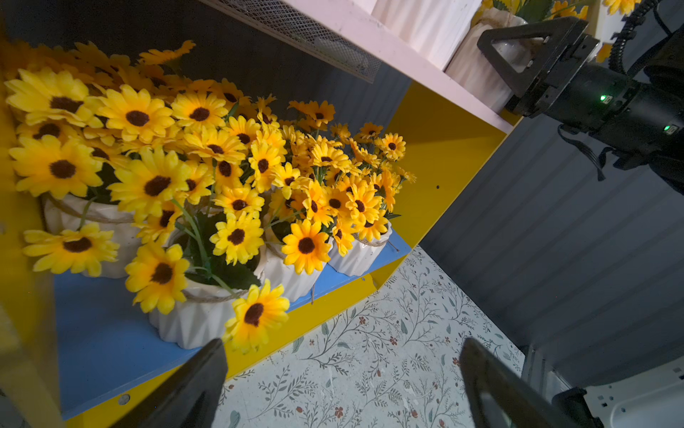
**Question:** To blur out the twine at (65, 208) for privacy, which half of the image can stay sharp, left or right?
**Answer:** Right

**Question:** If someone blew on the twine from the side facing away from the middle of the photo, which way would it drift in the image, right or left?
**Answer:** Right

